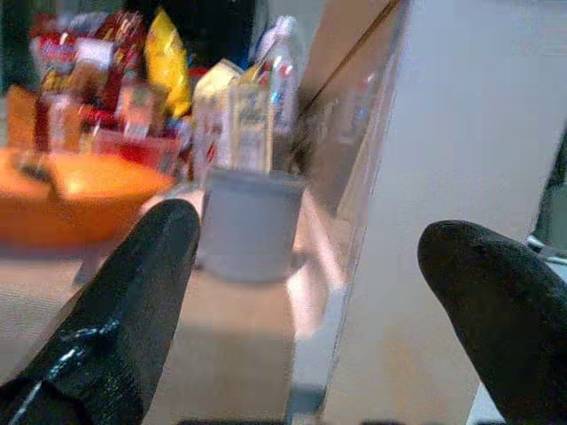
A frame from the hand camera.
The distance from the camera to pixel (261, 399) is 23 centimeters.
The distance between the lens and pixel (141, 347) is 6 centimeters.
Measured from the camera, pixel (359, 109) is 26 centimeters away.
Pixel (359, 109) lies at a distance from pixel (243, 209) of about 11 centimeters.
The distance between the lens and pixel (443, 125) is 19 centimeters.
